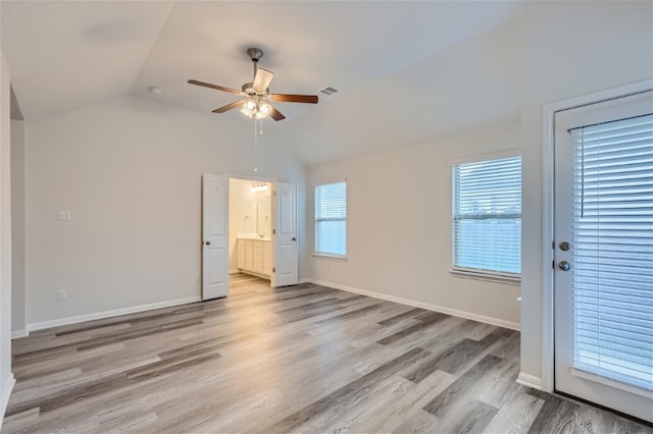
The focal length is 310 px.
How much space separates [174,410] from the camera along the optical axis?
217 cm

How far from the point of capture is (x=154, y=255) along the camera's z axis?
470 cm

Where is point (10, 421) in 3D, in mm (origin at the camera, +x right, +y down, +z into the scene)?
(-2058, 1333, 2043)

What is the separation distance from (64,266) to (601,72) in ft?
18.9

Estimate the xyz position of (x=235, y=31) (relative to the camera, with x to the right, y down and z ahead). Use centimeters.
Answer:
(-84, -171, 287)

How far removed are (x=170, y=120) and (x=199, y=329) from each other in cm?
318

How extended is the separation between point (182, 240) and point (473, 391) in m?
4.38

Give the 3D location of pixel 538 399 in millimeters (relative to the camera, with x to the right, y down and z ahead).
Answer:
(1538, 1331, 2277)

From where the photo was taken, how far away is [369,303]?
5.02 metres

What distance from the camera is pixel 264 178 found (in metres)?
5.98

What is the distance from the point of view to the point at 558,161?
2.31 meters

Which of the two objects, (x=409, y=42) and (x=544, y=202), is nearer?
(x=544, y=202)

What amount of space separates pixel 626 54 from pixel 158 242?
5.45m

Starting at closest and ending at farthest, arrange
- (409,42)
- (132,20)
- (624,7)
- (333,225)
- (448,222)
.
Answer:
(624,7) < (132,20) < (409,42) < (448,222) < (333,225)

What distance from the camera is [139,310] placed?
14.9 feet

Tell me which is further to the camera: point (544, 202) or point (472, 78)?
point (472, 78)

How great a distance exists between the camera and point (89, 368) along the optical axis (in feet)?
9.15

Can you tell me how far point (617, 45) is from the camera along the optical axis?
2.09m

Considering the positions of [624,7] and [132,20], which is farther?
[132,20]

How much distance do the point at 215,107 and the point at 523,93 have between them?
4.19 meters

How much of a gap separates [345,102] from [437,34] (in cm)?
183

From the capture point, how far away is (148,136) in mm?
4664

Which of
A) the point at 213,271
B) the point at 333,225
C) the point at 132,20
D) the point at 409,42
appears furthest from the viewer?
the point at 333,225
